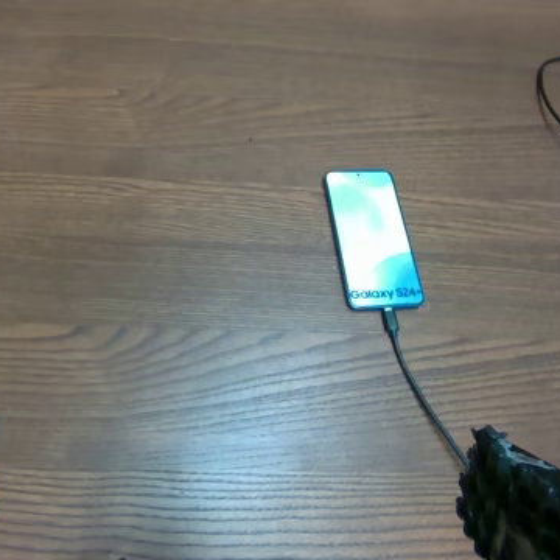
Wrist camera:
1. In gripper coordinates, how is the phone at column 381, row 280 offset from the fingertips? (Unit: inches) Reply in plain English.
The gripper should go 5.6 in to the right, 5.6 in down and 14.5 in forward.
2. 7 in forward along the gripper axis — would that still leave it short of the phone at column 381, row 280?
yes
